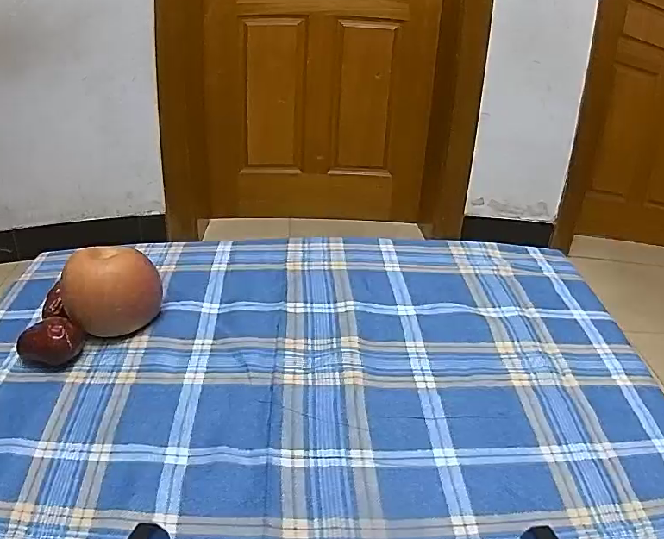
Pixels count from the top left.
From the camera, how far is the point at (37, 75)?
Around 1.40 m

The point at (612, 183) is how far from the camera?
Around 1.94 m

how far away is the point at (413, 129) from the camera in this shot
Around 1.83 m

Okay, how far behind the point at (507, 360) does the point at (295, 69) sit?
Around 1.36 m

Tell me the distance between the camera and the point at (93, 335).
Around 0.37 m

